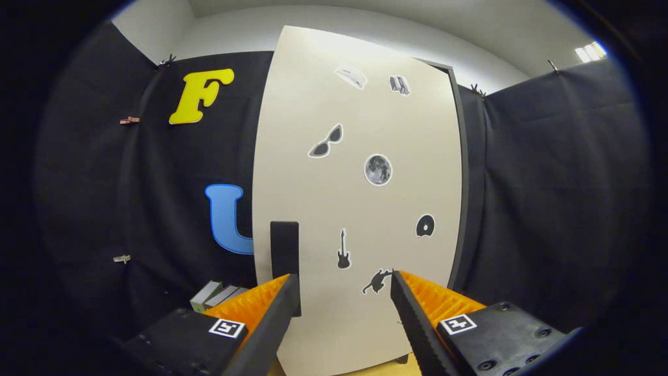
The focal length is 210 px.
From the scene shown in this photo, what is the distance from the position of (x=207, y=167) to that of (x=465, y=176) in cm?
77.8

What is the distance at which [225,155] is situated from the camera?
26.89 inches

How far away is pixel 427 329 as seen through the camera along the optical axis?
0.067 meters

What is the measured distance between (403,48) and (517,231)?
1281mm

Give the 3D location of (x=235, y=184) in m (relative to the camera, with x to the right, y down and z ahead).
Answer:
(-0.347, -0.014, 0.690)

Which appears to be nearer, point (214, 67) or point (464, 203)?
point (464, 203)

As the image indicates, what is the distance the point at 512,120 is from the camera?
0.769 m

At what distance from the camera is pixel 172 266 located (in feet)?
1.952

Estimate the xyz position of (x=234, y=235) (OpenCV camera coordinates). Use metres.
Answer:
(-0.355, 0.193, 0.682)

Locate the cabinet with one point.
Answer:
(456, 191)

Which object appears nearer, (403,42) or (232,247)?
(232,247)

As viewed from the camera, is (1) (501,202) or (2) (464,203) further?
(1) (501,202)

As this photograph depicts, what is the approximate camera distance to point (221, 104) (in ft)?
2.211

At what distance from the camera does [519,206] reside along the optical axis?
29.07 inches

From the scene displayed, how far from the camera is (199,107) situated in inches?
25.96

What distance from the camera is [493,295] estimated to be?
75.6cm

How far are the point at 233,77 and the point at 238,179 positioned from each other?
1.575ft

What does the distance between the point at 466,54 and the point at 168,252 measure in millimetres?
2146
